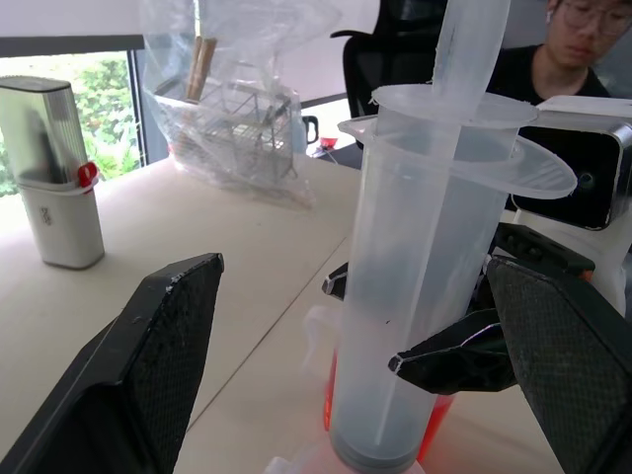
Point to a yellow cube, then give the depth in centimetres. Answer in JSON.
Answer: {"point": null, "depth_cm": null}
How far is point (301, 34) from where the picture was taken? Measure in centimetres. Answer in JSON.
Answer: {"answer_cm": 48.0}
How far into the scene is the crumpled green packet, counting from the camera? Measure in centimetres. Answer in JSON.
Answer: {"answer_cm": null}
